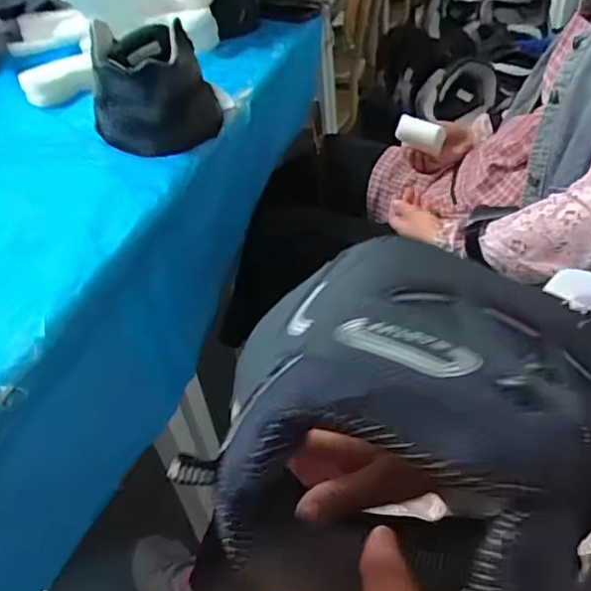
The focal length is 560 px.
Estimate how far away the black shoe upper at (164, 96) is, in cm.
73.0
